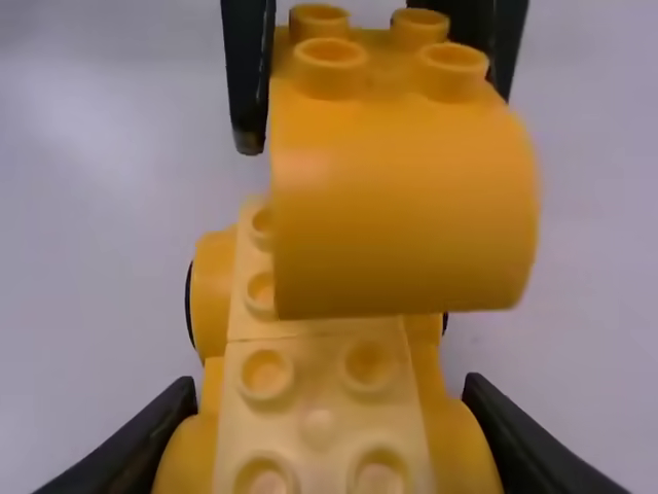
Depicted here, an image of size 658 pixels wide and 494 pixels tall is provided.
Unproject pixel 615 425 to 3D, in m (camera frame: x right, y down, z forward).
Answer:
(0.070, 0.043, 0.098)

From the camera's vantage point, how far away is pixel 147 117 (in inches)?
7.01

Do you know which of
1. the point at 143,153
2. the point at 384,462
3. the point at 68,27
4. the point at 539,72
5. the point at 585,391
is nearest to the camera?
the point at 384,462

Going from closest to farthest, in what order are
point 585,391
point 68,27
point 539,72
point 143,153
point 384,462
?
point 384,462
point 585,391
point 143,153
point 539,72
point 68,27

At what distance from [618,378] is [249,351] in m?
0.100

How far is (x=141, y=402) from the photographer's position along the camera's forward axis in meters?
0.102

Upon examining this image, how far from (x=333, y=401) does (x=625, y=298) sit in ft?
0.351

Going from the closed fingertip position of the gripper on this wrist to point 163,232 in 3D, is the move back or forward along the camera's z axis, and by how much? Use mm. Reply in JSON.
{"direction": "forward", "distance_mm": 42}

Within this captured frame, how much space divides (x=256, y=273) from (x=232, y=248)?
1.2 cm

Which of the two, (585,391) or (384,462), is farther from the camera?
(585,391)

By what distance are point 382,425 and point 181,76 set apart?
198mm

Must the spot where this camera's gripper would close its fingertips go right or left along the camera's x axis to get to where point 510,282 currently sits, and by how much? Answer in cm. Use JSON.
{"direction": "right", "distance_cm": 2.2}

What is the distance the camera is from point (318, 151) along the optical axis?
0.147ft

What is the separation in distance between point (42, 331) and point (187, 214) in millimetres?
56

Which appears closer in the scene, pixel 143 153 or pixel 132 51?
pixel 143 153

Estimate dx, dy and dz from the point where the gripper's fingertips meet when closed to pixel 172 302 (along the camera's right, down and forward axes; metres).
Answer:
(-0.048, -0.020, 0.025)

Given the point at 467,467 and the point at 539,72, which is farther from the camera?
the point at 539,72

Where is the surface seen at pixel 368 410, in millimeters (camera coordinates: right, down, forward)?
(6, 24, 61)

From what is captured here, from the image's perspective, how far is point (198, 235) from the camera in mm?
136

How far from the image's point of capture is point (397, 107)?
49 millimetres

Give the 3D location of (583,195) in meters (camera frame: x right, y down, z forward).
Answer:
(0.094, -0.021, 0.148)

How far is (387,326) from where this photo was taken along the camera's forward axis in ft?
0.225

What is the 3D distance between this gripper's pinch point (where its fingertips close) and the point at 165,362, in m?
0.048

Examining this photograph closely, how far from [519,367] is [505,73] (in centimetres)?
7.8

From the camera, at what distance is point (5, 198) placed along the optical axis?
0.147m

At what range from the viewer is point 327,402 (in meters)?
0.061

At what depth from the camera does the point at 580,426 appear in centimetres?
9.8
